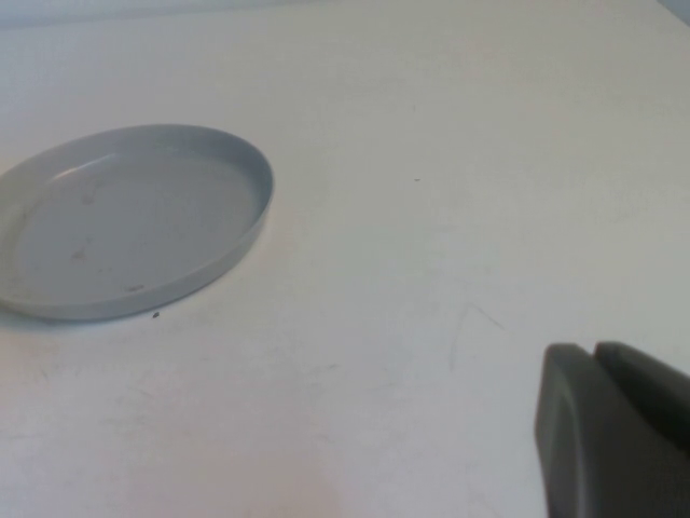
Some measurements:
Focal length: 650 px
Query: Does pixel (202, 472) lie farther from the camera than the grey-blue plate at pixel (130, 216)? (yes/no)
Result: No
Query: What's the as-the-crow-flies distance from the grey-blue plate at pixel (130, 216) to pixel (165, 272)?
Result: approx 67 mm
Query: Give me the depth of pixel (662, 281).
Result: Roughly 354 mm.
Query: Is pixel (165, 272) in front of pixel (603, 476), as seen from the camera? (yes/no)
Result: No
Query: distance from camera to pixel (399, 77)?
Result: About 562 mm.
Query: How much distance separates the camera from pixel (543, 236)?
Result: That's 386 mm.
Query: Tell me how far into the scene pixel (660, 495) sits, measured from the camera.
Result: The camera is 70 mm from pixel (660, 495).
